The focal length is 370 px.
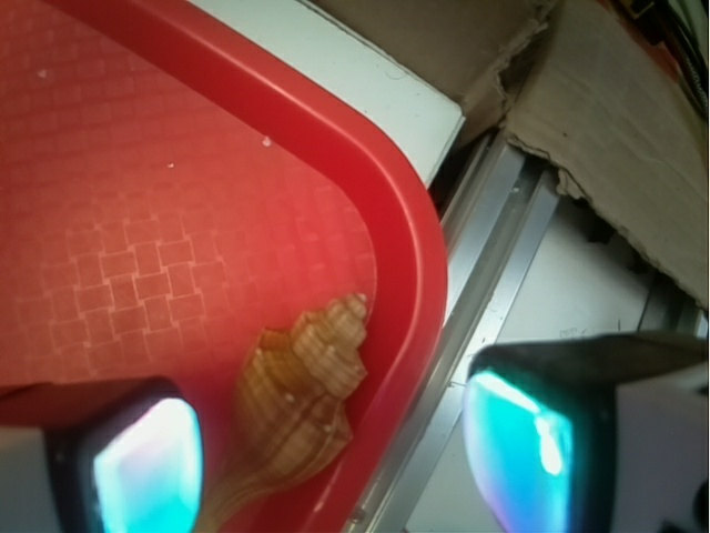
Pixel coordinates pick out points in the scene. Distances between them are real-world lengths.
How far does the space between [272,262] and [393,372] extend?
0.158 ft

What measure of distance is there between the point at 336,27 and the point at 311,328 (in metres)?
0.118

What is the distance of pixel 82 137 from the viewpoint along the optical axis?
0.105 m

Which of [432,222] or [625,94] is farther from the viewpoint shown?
[625,94]

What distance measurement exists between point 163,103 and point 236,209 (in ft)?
0.136

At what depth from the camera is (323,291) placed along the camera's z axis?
114mm

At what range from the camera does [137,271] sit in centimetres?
10.4

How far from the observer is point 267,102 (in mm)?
108

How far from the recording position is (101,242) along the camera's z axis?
0.337 feet

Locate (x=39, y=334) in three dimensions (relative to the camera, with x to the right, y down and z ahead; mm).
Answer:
(-83, 18, 96)

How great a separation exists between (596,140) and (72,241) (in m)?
0.182

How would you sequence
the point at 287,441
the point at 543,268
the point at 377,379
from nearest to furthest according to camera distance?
the point at 287,441
the point at 377,379
the point at 543,268

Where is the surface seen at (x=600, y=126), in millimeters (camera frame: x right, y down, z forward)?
(103, -57, 134)

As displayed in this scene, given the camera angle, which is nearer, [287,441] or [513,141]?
[287,441]

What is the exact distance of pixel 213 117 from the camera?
0.115 m

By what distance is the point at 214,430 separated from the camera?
0.102 metres

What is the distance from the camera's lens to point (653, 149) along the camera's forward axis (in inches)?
5.69

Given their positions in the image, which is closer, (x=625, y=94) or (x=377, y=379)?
(x=377, y=379)

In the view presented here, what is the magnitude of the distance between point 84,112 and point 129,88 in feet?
0.051

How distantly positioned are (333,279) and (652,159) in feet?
0.482

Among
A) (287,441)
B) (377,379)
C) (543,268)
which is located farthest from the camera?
(543,268)

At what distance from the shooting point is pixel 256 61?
0.103 m

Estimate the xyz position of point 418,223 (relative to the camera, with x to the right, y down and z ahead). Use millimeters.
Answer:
(24, -14, 107)
